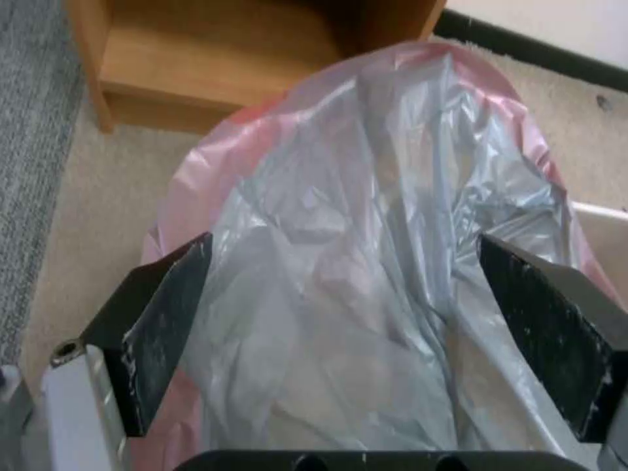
Need the closer of pixel [17, 252] and pixel [551, 364] to the camera.
Pixel [551, 364]
Which of pixel [585, 385] and pixel [105, 264] is the camera farther from?
Pixel [105, 264]
Distance from camera to pixel [538, 288]: does it exceed 56 millimetres?
Yep
